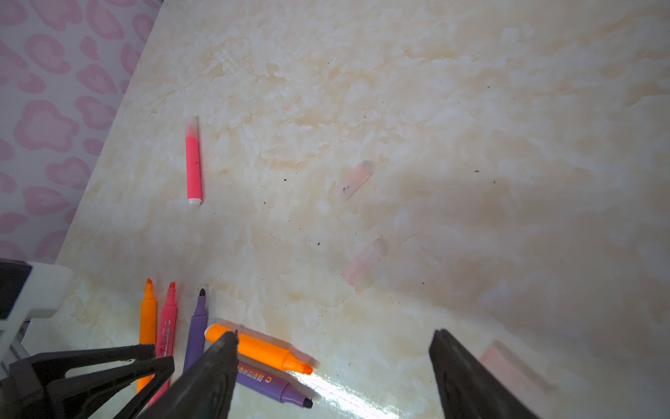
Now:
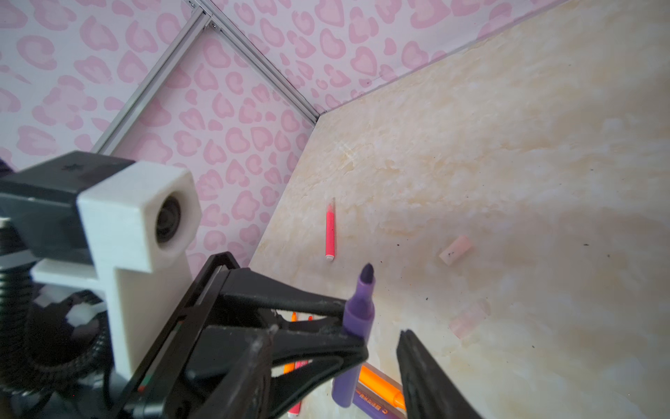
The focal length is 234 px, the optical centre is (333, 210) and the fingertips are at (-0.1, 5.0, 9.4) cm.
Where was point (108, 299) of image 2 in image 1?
out of view
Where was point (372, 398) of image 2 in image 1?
[254, 368]
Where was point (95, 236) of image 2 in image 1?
out of view
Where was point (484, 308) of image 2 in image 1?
[380, 248]
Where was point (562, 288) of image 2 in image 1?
[453, 219]
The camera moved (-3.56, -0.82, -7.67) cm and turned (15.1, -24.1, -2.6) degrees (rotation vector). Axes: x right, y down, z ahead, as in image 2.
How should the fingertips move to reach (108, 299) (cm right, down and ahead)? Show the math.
Same point in image 1: out of view, so can't triangulate
Depth by eye ≈ 8.7 cm
Right of the camera ≈ -8.3 cm
Down from the camera ≈ 3.1 cm
From the fingertips = (right, down, depth) − fingertips = (-8.3, 3.1, 8.7) − (-0.1, 5.0, 9.4) = (-8.2, -1.9, -0.7) cm
Between the fingers? no
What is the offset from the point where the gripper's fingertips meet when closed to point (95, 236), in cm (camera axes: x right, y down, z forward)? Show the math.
Same point in image 1: out of view, so can't triangulate
Depth by eye ≈ 7.6 cm
Right of the camera = (x − centre x) × depth ÷ focal length = (95 − 333) × 7.6 ÷ 234 = -7.7 cm
Down from the camera = (y − centre y) × depth ÷ focal length = (236 − 210) × 7.6 ÷ 234 = 0.8 cm
From the fingertips = (right, down, depth) − fingertips = (-7.7, 0.8, 7.6) − (-0.1, 5.0, 9.4) = (-7.6, -4.2, -1.8) cm
Between the fingers? no
